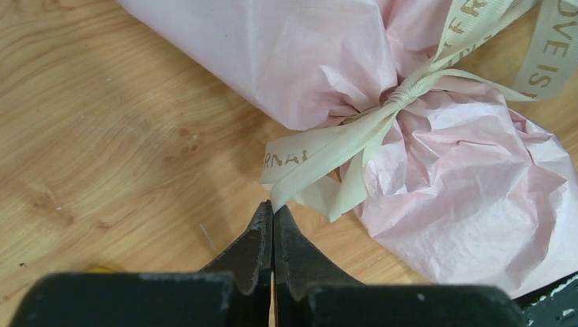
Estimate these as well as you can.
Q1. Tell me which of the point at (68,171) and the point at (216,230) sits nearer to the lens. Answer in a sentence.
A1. The point at (68,171) is the nearer one.

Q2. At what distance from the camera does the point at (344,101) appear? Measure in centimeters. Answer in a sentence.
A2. I'd estimate 17.2 centimeters.

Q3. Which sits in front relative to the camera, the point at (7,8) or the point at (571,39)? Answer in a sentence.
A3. The point at (7,8) is in front.

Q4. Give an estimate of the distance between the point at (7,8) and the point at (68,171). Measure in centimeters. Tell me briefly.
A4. Looks like 8.8 centimeters.

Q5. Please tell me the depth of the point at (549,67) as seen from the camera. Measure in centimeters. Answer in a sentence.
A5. The depth is 22.5 centimeters.

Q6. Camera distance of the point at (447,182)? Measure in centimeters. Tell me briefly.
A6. About 22.0 centimeters from the camera.

